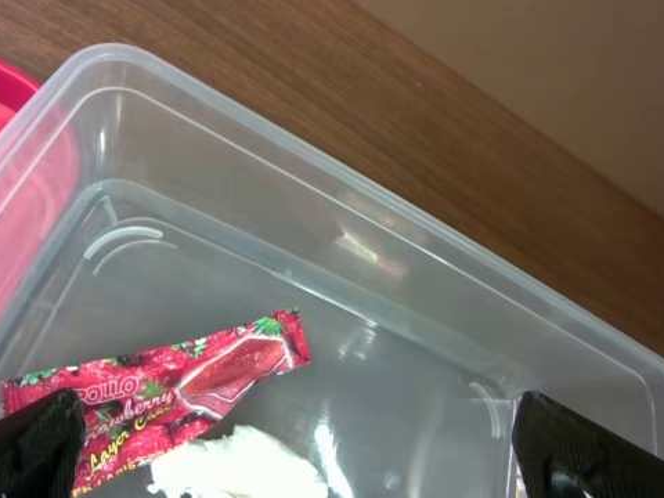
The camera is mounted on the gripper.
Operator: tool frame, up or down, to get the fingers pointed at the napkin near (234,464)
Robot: Go down.
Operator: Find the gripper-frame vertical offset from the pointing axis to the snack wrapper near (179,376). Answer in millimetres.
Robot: Move the gripper 62 mm down.
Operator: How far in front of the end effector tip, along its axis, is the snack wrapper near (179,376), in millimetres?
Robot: 82 mm in the pointing direction.
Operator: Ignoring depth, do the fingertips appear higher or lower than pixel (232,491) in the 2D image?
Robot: In the 2D image, the fingertips appear higher than pixel (232,491).
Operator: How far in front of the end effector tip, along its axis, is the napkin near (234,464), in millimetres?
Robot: 64 mm in the pointing direction.
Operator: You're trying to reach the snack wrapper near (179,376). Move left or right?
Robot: Left, I think.
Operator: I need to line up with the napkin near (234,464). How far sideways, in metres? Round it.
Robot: Maybe 0.03 m left.
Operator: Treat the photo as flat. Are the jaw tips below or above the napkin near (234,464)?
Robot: The jaw tips appear above the napkin near (234,464) in the photo.
